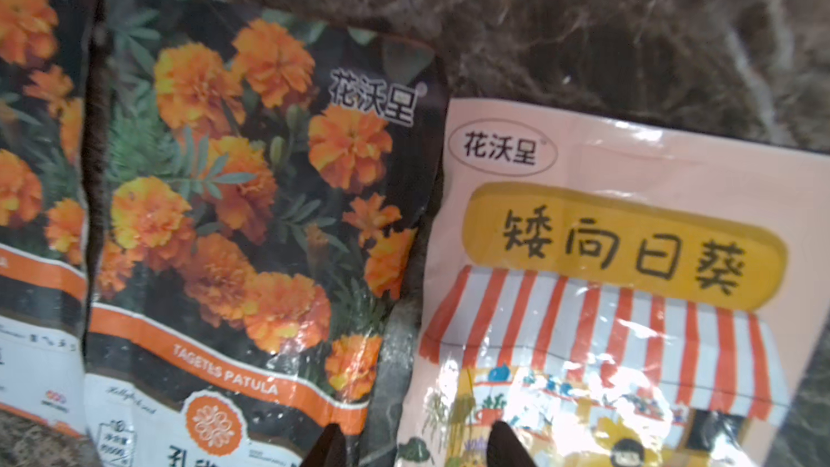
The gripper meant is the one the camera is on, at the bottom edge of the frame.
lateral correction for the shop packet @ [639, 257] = right
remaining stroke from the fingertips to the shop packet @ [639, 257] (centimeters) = 2.9
